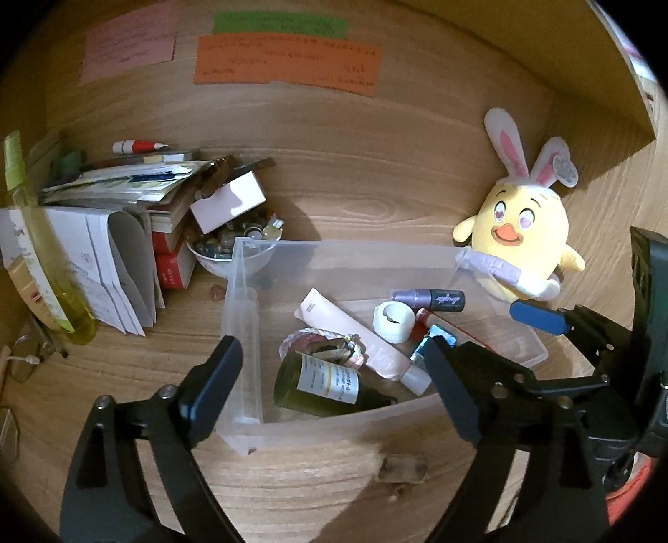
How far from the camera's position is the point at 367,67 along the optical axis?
0.224m

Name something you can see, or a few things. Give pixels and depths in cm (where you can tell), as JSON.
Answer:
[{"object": "clear plastic bin", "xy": [242, 313]}, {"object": "green bottle", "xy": [326, 384], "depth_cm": 15.2}, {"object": "yellow-green spray bottle", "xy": [46, 267]}, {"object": "shiny pink trinket", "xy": [330, 347], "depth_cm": 20.0}]

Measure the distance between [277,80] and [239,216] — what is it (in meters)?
0.159

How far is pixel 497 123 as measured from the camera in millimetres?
263

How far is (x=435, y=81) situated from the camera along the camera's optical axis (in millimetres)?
240

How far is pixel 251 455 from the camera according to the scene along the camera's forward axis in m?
0.145

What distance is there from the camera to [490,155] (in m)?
0.315

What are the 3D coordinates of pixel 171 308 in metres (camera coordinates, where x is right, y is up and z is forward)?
(-0.173, -0.040, 0.234)

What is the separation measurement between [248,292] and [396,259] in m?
0.154

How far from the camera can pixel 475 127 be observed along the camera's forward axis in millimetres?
285

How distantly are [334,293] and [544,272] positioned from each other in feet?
0.913

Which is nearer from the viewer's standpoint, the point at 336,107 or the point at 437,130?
the point at 336,107

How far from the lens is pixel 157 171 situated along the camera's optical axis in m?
0.166

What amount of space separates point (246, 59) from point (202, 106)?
7.2 centimetres

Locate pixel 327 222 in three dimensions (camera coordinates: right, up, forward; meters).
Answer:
(-0.008, 0.065, 0.348)

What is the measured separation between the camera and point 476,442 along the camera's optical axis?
0.055 meters

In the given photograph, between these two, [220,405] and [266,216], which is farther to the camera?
[266,216]

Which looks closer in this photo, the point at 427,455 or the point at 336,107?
the point at 427,455
